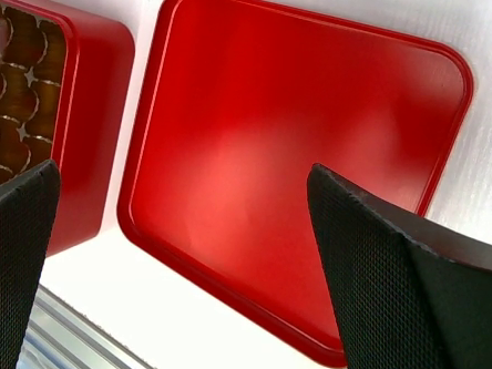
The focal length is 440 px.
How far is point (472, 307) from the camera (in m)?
0.06
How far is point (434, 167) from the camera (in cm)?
20.9
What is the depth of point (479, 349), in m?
0.06
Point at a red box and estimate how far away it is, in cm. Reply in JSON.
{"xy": [98, 43], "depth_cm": 28.5}
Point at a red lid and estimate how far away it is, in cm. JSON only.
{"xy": [260, 91], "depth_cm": 25.9}
